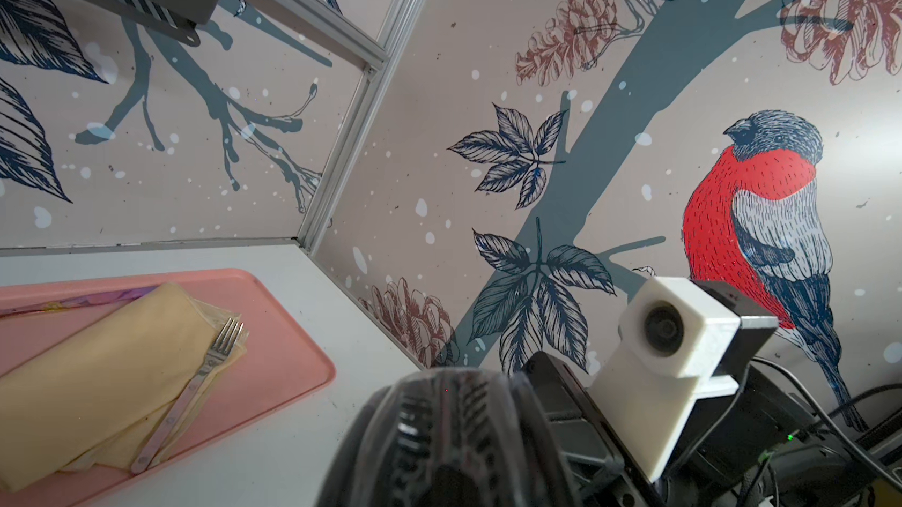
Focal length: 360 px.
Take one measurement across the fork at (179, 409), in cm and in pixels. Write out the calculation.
Real size ≈ 21.6 cm
Edges: (137, 473), (238, 322)
Size in the image = √((238 − 137)² + (473 − 322)²) = 182 px
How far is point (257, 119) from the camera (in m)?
0.637
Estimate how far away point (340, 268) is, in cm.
89.2
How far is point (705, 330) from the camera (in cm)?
13.2
